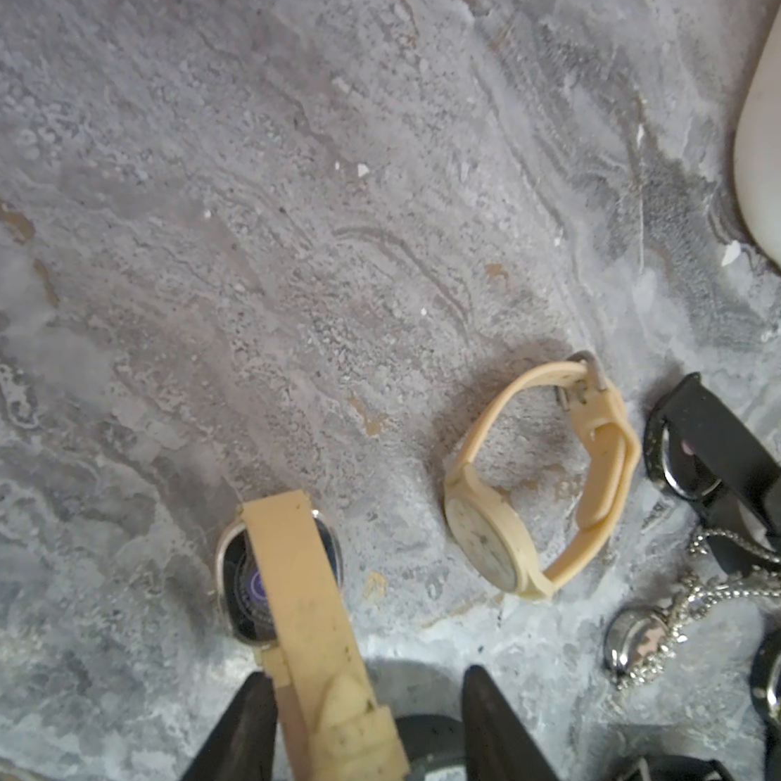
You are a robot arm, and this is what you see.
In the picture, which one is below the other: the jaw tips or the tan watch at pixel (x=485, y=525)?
The jaw tips appear below the tan watch at pixel (x=485, y=525) in the picture.
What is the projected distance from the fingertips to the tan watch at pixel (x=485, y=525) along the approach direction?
Approximately 0.037 metres.
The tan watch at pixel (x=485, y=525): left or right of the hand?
Looks like right.
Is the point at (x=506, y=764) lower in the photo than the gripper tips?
Yes.
